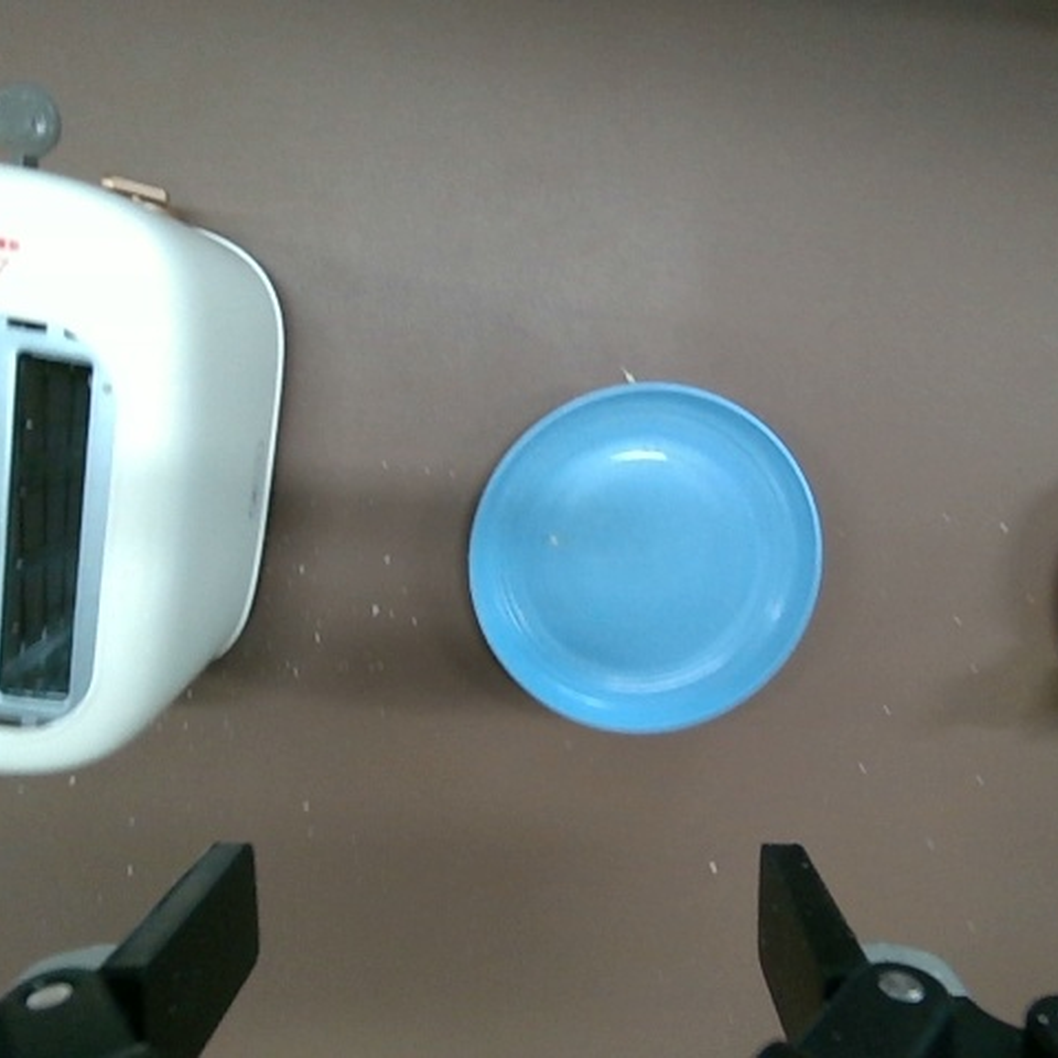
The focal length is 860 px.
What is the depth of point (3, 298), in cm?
28.8
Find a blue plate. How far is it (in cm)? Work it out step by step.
Position in the image: (649, 534)
Edges: (470, 557), (821, 557)
Size in the image = 821 - 470 = 351 px
Actual size ≈ 19.8 cm
Depth = focal length * actual size / size in the image = 860 * 19.8 / 351 = 48.5 cm
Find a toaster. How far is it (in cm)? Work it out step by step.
Position in the image: (69, 351)
Edges: (68, 179), (68, 768)
Size in the image = 768 - 179 = 589 px
Actual size ≈ 21.5 cm
Depth = focal length * actual size / size in the image = 860 * 21.5 / 589 = 31.4 cm
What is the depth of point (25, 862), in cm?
49.4
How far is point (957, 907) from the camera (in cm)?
57.5
